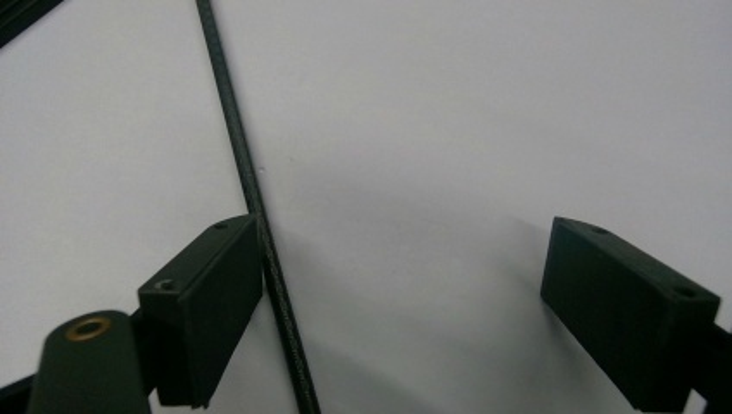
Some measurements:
The spot at x=593, y=114 — depth (inches)? Answer in JSON.
Answer: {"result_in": 5.3}
The spot at x=116, y=130 — depth (inches)? Answer in JSON.
Answer: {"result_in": 5.0}
The spot at x=418, y=75 — depth (inches)? Answer in JSON.
Answer: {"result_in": 5.5}
The spot at x=644, y=133 — depth (inches)? Answer in JSON.
Answer: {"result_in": 5.2}
The spot at x=389, y=176 — depth (inches)? Answer in JSON.
Answer: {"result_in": 4.8}
The spot at x=273, y=76 — depth (inches)? Answer in JSON.
Answer: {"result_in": 5.4}
From the camera, how far is the spot at x=420, y=388 (inches)? Answer in JSON.
Answer: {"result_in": 3.8}
distance from the spot at x=116, y=130 to the spot at x=420, y=388 (inches)? Answer in JSON.
Answer: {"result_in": 5.0}
